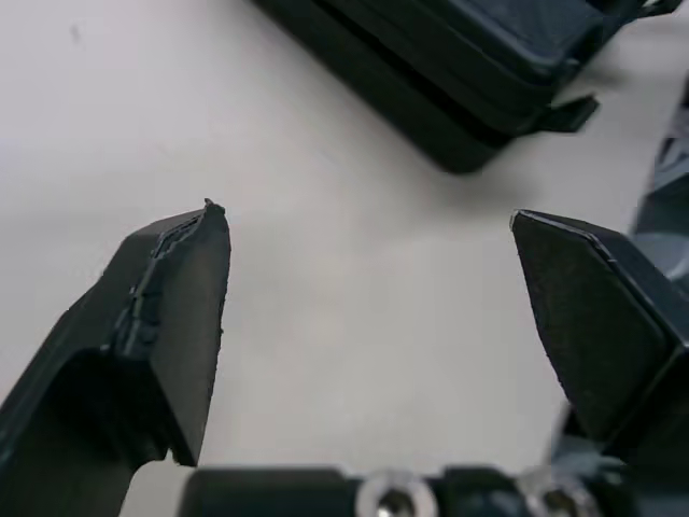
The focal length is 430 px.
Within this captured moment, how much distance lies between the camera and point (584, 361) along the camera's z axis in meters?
0.07

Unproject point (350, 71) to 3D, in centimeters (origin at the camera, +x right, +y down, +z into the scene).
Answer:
(0.3, -10.1, 22.9)

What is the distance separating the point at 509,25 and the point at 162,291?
18.3 centimetres

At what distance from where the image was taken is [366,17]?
20.2 centimetres

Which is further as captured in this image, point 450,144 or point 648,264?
point 450,144

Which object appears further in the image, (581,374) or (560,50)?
(560,50)

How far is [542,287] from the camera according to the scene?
0.09 meters

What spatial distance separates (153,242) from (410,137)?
0.575 ft

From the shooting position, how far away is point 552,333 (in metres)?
0.08

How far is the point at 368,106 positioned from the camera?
227 millimetres

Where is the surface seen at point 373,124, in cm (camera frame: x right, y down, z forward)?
(1.5, -6.9, 22.0)

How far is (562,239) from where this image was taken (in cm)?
7.8

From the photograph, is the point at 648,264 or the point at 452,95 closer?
the point at 648,264

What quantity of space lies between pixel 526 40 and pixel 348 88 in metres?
0.09

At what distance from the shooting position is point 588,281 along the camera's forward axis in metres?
0.07

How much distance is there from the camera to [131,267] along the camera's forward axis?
6.5 cm

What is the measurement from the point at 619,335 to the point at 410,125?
174 millimetres

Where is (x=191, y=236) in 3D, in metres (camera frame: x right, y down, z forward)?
(-0.027, -0.004, 0.073)

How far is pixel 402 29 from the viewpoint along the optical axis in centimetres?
19.3

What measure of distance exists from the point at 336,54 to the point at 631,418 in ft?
0.72
